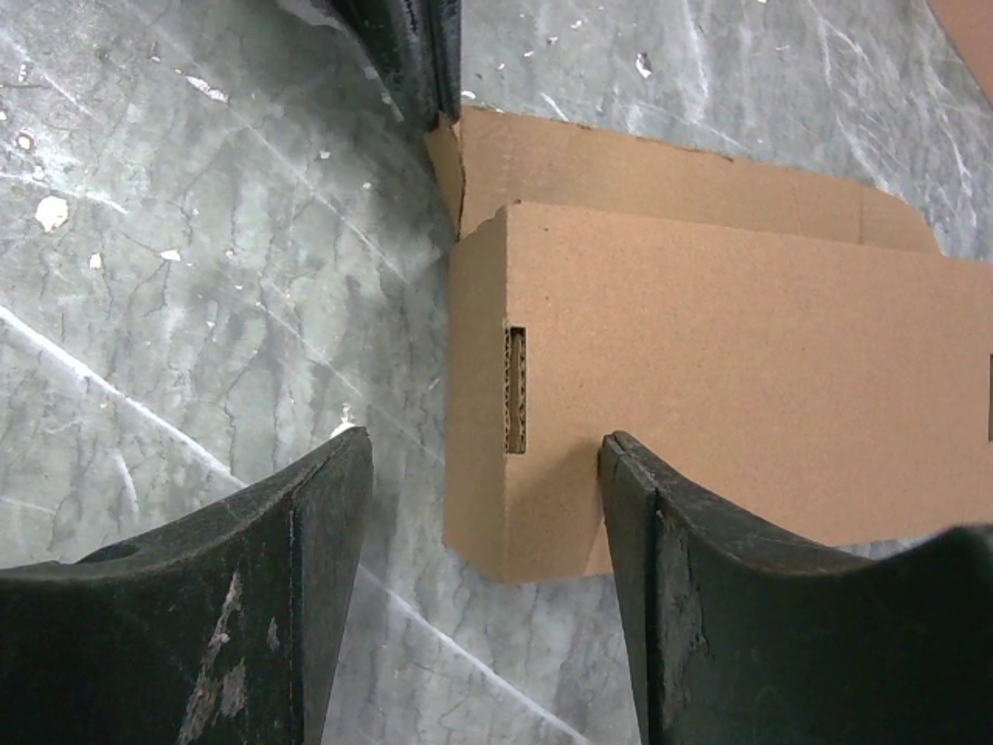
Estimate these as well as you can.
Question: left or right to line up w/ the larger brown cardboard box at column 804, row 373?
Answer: right

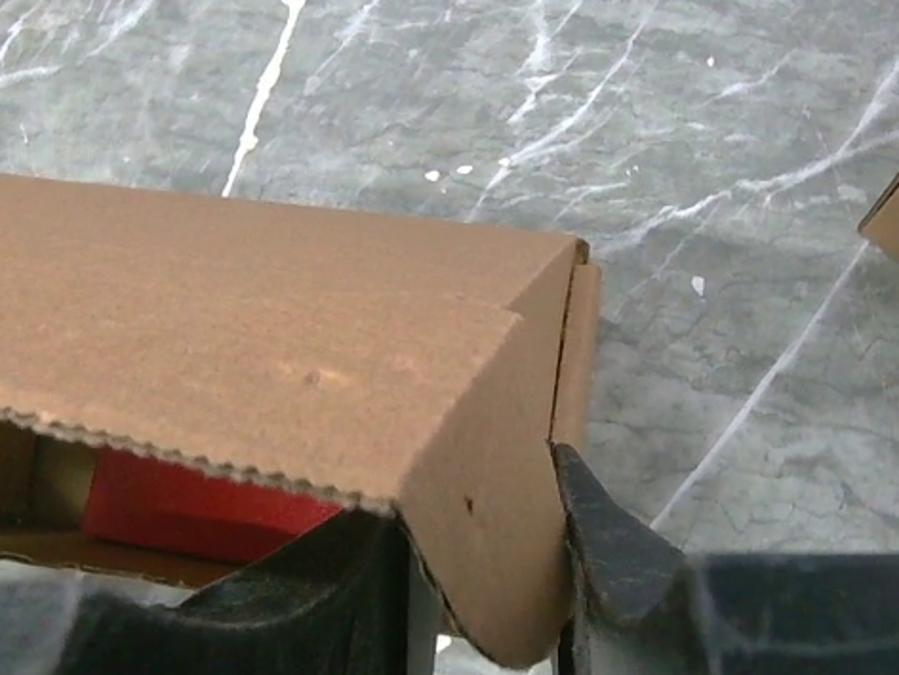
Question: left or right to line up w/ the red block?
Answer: left

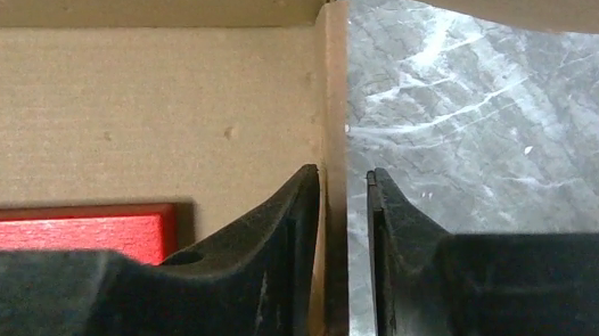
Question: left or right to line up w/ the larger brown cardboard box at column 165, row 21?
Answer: left

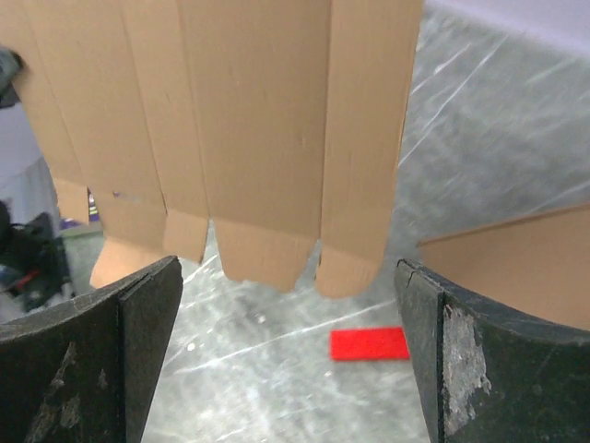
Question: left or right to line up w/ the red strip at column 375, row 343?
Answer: right

